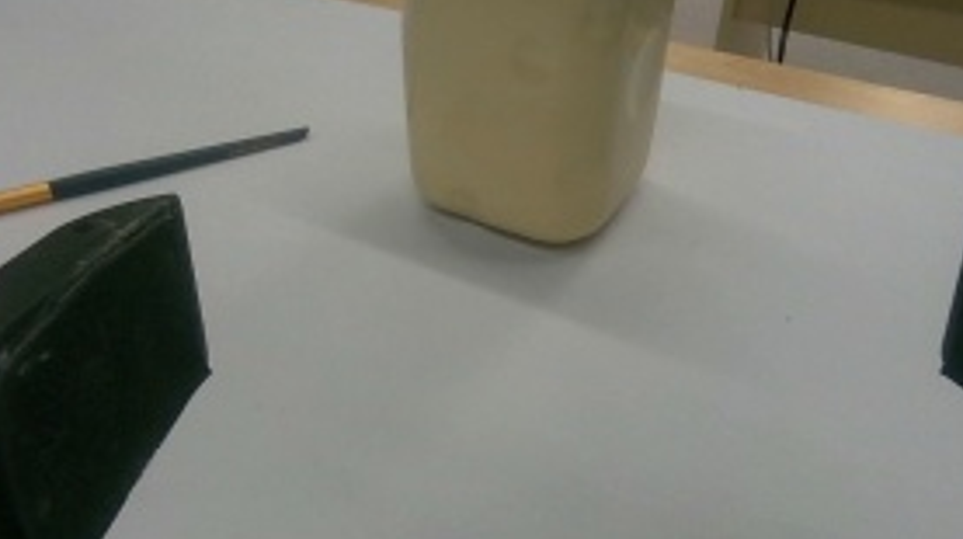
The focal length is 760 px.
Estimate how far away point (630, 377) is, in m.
0.237
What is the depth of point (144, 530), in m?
0.189
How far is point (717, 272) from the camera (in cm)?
28.3
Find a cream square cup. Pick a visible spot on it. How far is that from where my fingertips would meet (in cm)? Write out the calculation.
Where the fingertips would meet: pixel (579, 297), depth: about 11.2 cm
Cream square cup: pixel (533, 60), depth: about 24.4 cm
Forward = object depth - fingertip depth = 24.4 - 11.2 = 13.2 cm
Right of the fingertips: about -0.4 cm
Down from the fingertips: about -6.7 cm
Straight-line distance = sqrt(forward^2 + right^2 + down^2) = sqrt(13.2^2 + (-0.4)^2 + (-6.7)^2) = 14.8 cm
